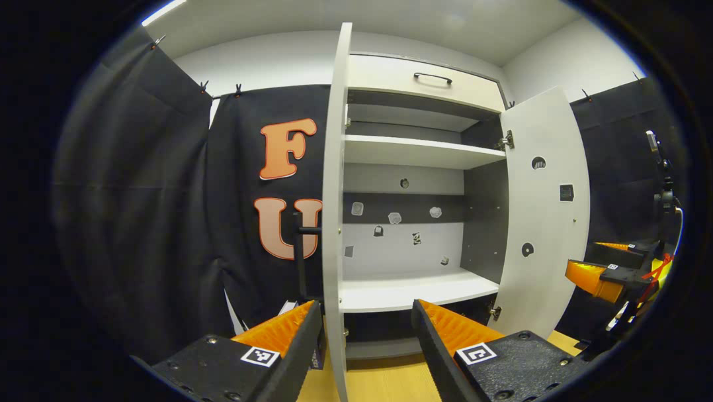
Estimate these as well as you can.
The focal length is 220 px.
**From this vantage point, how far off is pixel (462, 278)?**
about 31.9 cm

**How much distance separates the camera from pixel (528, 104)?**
about 17.9 cm

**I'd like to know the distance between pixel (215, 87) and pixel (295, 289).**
about 71.1 cm

